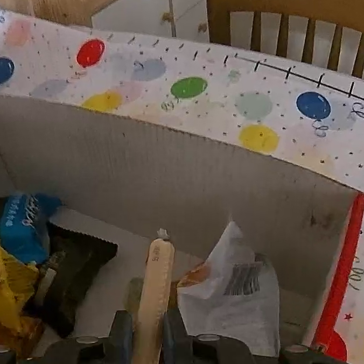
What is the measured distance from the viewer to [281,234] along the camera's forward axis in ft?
0.756

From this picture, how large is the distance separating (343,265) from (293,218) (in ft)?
0.198

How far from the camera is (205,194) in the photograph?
0.786ft

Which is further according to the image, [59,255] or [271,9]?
[271,9]

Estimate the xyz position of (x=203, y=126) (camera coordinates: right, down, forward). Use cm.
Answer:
(2.1, -5.4, 38.8)

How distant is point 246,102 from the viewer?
41.8cm

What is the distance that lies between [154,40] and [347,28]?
38.9 cm

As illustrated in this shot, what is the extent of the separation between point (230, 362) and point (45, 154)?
24.3 cm

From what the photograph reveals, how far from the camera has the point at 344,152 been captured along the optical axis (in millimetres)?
362

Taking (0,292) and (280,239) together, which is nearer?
(0,292)

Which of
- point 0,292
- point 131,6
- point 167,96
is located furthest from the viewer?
point 131,6

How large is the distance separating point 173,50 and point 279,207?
35.1cm

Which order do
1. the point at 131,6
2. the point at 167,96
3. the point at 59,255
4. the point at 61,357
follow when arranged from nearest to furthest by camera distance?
the point at 61,357
the point at 59,255
the point at 167,96
the point at 131,6

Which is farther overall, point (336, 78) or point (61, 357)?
point (336, 78)

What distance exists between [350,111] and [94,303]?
0.323 meters

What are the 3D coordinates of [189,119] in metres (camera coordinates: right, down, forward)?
(0.008, -0.062, 0.399)

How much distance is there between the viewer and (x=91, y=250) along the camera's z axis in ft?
0.879

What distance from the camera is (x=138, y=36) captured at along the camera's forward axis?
54.6 cm

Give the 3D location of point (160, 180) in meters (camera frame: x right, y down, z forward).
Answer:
(-0.013, -0.001, 0.251)

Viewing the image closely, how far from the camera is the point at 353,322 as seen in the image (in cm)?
24.4

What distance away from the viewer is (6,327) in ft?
0.684

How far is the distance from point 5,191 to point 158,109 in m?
0.177

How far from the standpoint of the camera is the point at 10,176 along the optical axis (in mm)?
330
